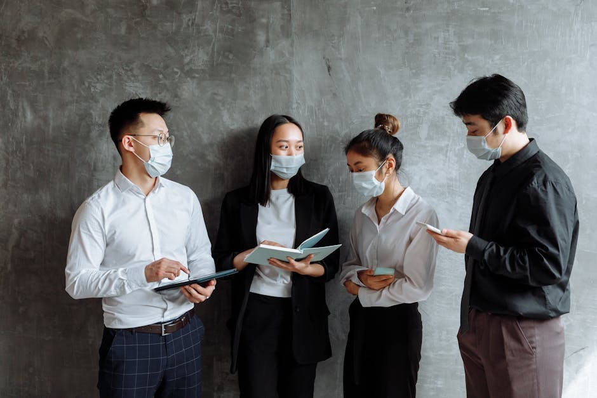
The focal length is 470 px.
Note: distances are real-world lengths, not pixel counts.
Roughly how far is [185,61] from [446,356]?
2.19m

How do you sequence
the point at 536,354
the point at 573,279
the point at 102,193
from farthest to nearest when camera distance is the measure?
the point at 573,279 > the point at 102,193 > the point at 536,354

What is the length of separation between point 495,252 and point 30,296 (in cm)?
257

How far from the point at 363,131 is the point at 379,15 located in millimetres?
656

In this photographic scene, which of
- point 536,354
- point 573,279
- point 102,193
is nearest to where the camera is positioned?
point 536,354

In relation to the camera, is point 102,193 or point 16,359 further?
point 16,359

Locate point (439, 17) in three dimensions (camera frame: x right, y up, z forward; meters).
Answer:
(0.74, 0.94, 2.46)

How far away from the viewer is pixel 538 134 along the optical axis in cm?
246

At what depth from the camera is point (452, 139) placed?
2529mm

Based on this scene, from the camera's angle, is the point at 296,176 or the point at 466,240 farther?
the point at 296,176

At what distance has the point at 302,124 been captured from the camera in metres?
2.59

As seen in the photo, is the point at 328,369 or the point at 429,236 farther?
the point at 328,369

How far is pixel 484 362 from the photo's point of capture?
1.88 metres

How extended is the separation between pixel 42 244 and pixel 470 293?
235 centimetres

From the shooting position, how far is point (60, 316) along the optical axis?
2797mm

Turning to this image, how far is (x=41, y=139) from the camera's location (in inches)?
106

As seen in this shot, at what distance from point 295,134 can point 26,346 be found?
207 centimetres

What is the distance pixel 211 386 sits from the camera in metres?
2.75

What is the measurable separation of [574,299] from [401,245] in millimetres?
1118

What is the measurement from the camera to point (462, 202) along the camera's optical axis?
101 inches

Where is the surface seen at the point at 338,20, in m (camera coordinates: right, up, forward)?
(0.21, 0.95, 2.51)

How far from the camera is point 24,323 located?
111 inches

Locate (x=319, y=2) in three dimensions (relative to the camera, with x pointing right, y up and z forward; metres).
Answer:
(0.11, 1.04, 2.51)
